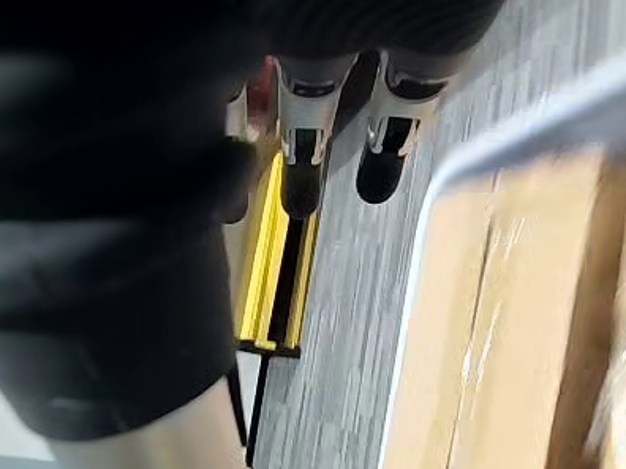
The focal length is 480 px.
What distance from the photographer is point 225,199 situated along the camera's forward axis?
0.061 meters

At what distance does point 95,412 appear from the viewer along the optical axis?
2.35 inches

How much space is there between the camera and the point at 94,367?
0.056 m

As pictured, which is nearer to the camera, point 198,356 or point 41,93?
point 41,93

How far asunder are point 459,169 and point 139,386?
1.205 feet

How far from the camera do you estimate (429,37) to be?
8.2 cm

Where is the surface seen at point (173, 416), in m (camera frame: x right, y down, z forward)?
(-0.020, 0.026, 0.064)

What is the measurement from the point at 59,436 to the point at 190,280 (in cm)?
3.0

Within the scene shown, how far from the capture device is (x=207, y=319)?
64 mm

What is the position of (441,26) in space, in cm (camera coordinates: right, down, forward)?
(1.9, -3.1, 8.0)

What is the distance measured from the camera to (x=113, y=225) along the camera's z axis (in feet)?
0.166

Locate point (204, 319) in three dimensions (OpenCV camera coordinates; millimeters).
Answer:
(-15, 11, 63)

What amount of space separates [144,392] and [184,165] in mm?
30

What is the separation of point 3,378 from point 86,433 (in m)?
0.013

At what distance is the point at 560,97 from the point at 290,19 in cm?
26.2

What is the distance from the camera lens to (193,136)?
0.055m

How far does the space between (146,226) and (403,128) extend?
4.46 inches

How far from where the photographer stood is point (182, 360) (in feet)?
0.205

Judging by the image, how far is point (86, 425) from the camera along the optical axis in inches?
2.38
